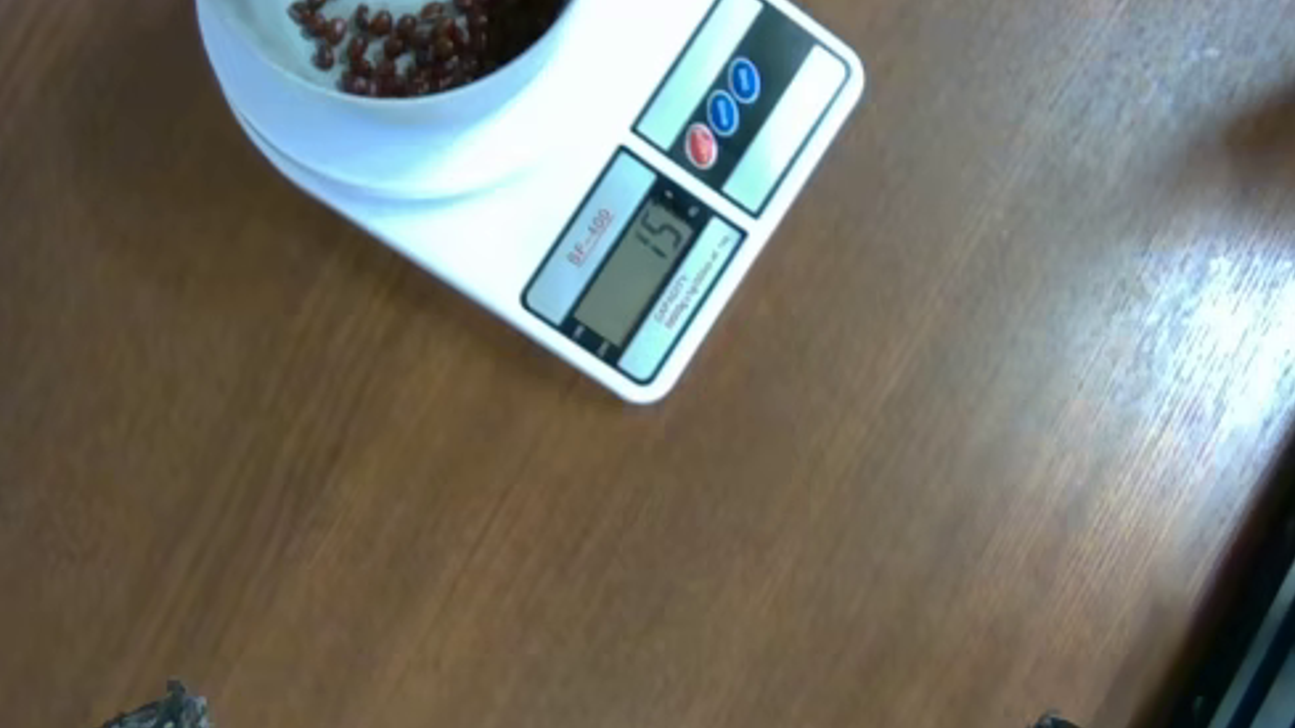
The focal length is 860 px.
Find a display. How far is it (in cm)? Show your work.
Pixel: (650, 250)
Edge pixels: (594, 333), (673, 213)
Span in pixels = sqrt((673 - 594)**2 + (333 - 213)**2) = 144 px
Real span ~ 5.2 cm
Depth = focal length * real span / span in pixels = 860 * 5.2 / 144 = 31.1 cm
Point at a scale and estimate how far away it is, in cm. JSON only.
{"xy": [583, 199], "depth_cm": 30.4}
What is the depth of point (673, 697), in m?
0.32
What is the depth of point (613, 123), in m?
0.30
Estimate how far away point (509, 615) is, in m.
0.32
